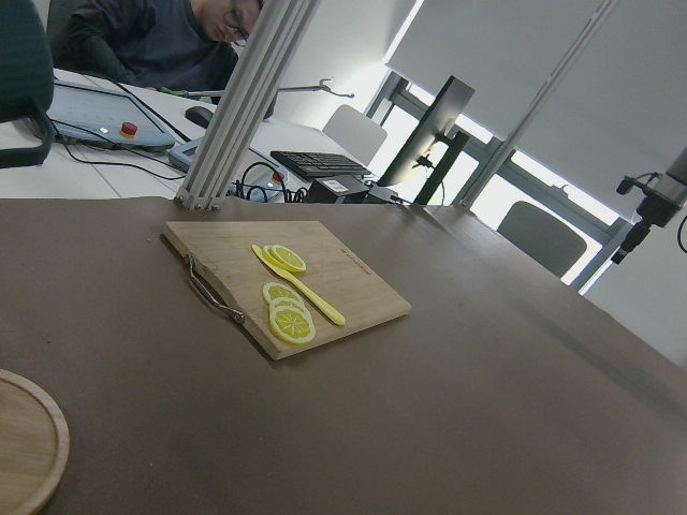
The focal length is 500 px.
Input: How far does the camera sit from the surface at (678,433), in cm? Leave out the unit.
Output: 100.9
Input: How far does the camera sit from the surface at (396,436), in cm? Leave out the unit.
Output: 55.4
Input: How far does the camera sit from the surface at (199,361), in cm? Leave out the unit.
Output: 49.3
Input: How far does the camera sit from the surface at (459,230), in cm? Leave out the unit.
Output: 145.6
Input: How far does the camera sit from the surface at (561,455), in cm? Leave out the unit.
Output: 70.2
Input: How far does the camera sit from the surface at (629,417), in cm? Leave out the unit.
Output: 94.2
